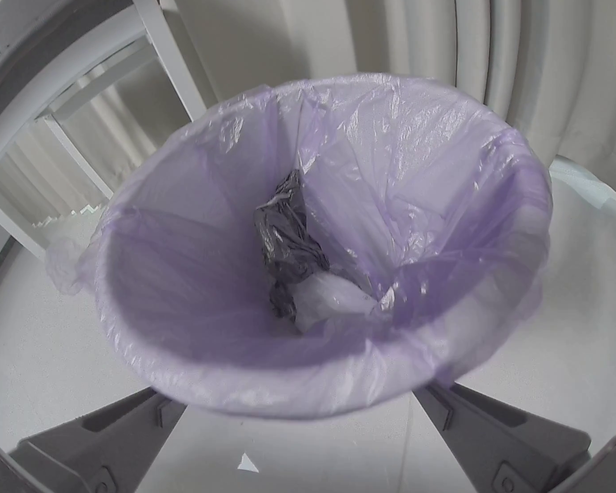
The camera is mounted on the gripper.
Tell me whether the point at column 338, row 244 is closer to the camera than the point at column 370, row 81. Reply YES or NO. NO.
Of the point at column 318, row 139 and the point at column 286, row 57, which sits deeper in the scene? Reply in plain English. The point at column 286, row 57 is further.
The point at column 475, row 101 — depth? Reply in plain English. It's roughly 106 millimeters from the lens.
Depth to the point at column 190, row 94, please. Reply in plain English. Close to 244 millimeters.
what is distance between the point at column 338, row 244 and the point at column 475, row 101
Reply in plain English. My estimate is 157 millimeters.
